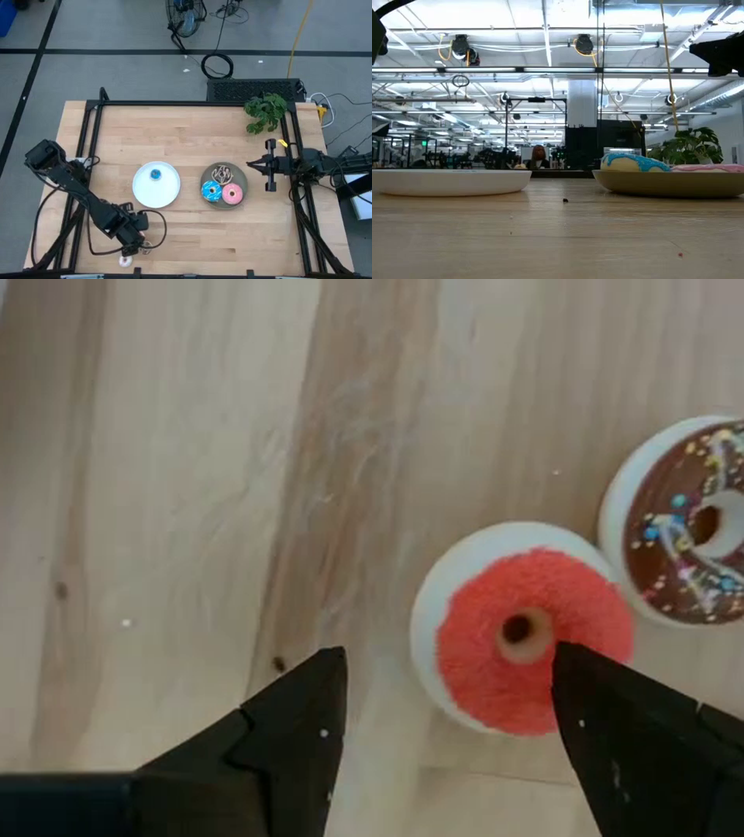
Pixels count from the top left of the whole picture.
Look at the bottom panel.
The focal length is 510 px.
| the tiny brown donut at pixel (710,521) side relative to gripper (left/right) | Right |
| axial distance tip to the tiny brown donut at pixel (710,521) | 23 millimetres |
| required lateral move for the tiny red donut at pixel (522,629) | Right |
